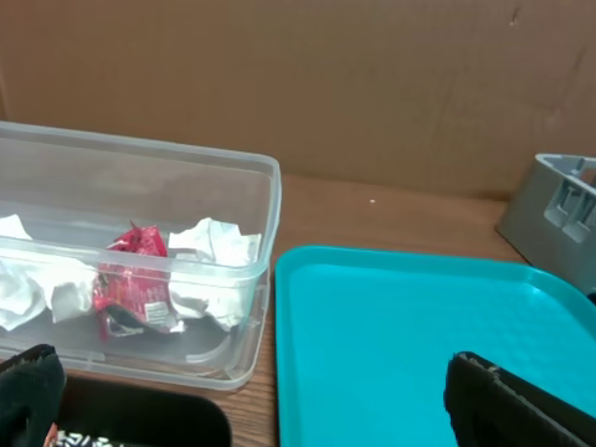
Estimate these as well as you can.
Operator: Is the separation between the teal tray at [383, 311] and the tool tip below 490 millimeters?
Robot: yes
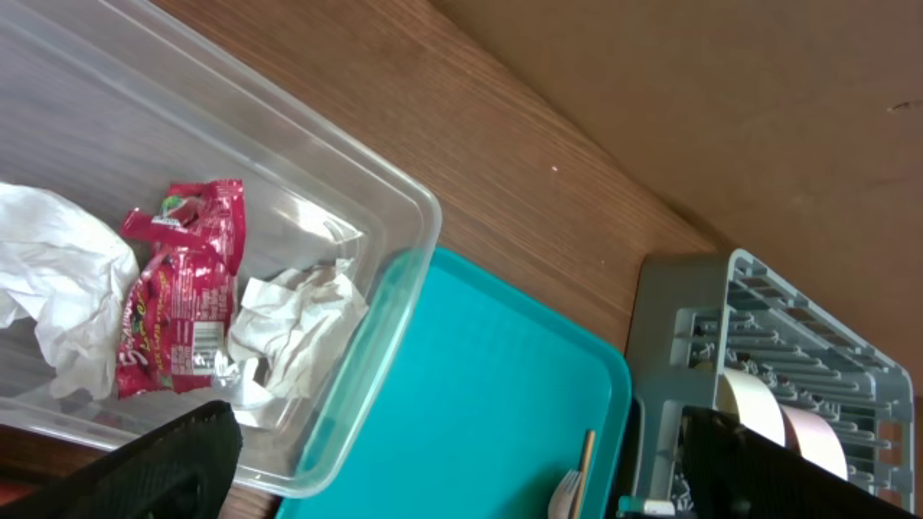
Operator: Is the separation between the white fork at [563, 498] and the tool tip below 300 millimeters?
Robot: no
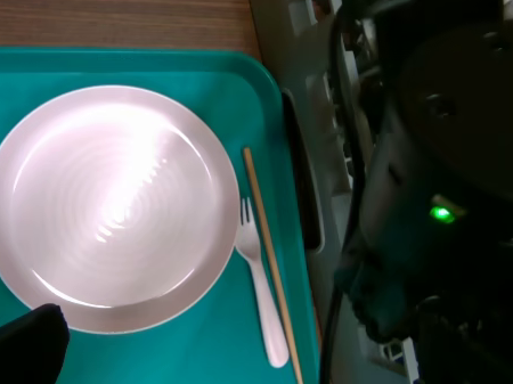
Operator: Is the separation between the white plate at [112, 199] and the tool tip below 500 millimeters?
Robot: yes
